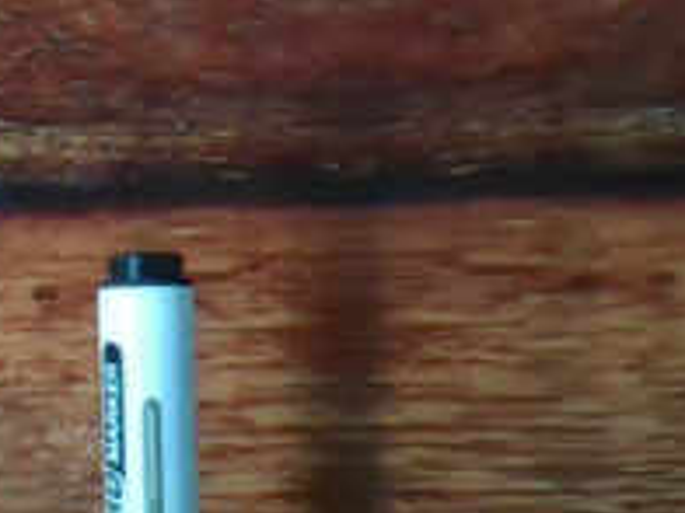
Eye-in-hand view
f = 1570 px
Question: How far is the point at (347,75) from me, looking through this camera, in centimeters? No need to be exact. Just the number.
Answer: 31

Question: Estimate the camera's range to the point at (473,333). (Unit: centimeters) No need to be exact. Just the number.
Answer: 31

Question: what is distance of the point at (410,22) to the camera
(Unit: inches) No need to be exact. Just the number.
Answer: 12

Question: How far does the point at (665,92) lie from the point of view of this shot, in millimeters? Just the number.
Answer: 311

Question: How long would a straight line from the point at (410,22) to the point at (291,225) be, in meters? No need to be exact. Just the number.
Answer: 0.04

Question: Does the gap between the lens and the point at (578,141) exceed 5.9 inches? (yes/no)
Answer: yes

